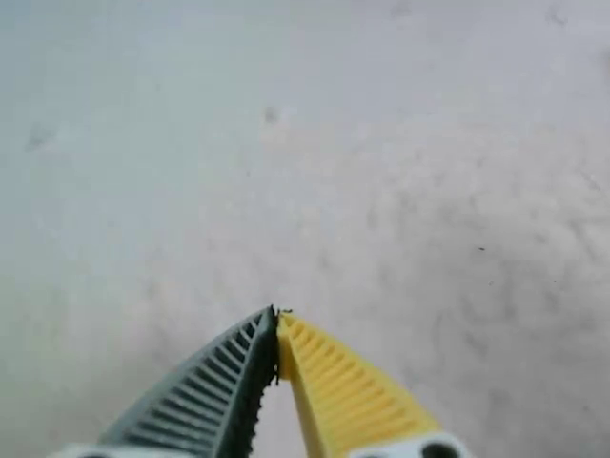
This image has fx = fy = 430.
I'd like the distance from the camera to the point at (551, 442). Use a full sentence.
In this image, the depth of the point at (551, 442) is roughly 0.158 metres.
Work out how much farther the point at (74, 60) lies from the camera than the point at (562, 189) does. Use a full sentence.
The extra depth of the point at (74, 60) over the point at (562, 189) is 0.082 metres.
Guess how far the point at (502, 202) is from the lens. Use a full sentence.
The depth of the point at (502, 202) is 0.214 metres.
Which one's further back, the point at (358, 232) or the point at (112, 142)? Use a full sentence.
Measured from the camera, the farther of the point at (358, 232) and the point at (112, 142) is the point at (112, 142).
